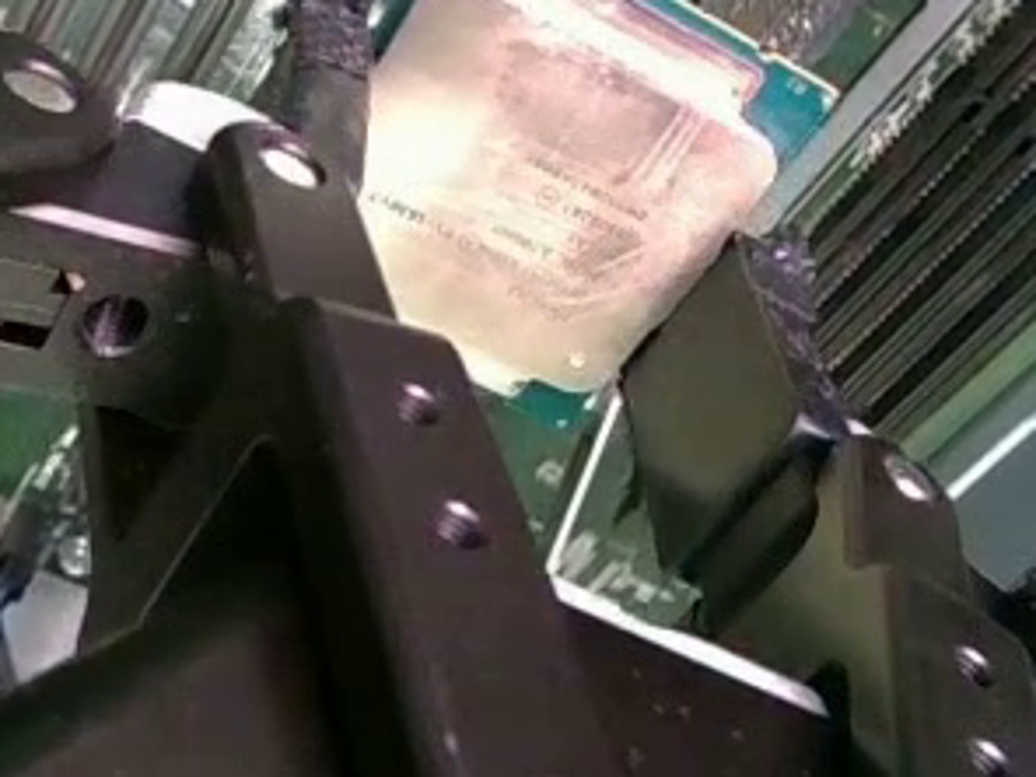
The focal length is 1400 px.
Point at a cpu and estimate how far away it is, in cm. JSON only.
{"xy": [582, 138], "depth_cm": 14.0}
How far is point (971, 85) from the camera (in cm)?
18.7
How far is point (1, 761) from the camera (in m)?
0.06
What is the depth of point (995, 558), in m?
0.21
